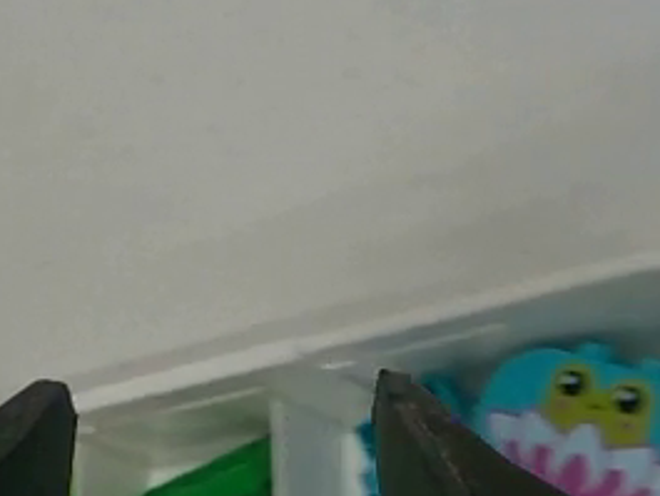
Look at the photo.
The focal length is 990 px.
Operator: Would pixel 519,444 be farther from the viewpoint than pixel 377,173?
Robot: no
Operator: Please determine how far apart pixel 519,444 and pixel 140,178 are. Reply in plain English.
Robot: The real-world distance between pixel 519,444 and pixel 140,178 is approximately 23.0 centimetres.
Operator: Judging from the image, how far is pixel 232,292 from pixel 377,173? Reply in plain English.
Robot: The direct distance between pixel 232,292 and pixel 377,173 works out to 7.3 centimetres.
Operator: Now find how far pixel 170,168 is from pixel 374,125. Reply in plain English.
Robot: A string stretched from pixel 374,125 to pixel 170,168 would measure 10.2 centimetres.
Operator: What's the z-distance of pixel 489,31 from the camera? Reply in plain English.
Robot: The camera sees pixel 489,31 at a depth of 34.9 centimetres.
